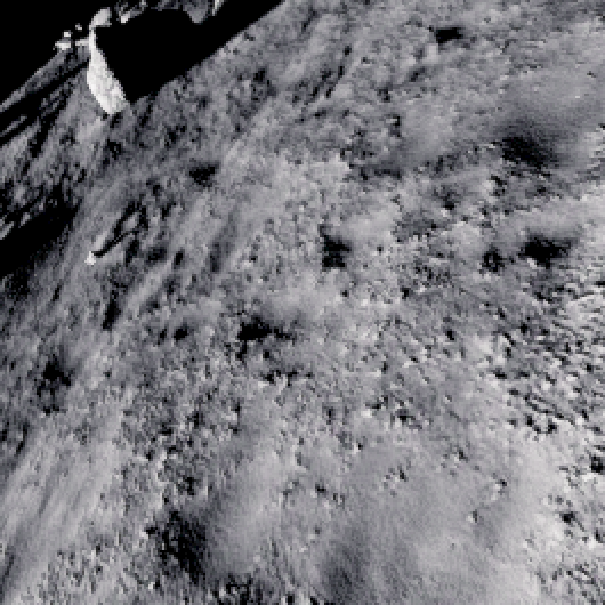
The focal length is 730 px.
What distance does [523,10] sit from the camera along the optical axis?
8368mm

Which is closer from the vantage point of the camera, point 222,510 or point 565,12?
point 222,510

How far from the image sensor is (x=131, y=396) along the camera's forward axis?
7572 mm

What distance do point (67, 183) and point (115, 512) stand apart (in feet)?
36.4

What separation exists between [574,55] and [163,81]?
12.3 metres

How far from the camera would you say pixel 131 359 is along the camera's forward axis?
27.2ft

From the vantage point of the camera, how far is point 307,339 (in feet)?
20.2

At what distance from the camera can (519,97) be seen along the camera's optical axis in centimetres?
687

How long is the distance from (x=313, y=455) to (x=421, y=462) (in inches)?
34.4

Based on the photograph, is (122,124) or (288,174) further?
(122,124)

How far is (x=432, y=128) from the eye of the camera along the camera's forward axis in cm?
753

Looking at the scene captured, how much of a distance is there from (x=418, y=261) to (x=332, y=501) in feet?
6.97

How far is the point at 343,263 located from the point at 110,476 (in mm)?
2785

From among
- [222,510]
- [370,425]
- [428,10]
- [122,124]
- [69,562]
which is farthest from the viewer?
[122,124]

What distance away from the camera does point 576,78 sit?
6.47 meters

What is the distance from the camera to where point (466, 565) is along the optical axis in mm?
3766

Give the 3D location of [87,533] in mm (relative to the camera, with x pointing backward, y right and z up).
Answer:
(-6164, -1786, -1824)

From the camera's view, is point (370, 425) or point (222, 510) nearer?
point (370, 425)

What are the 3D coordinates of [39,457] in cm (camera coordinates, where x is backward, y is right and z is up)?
(-811, -292, -165)

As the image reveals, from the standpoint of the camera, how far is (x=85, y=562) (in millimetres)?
5861

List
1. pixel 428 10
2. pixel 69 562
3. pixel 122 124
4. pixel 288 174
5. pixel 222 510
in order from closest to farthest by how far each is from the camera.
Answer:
1. pixel 222 510
2. pixel 69 562
3. pixel 288 174
4. pixel 428 10
5. pixel 122 124

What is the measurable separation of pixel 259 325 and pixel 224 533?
2260 millimetres

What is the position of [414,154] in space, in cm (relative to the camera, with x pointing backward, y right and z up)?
(-735, 108, 153)
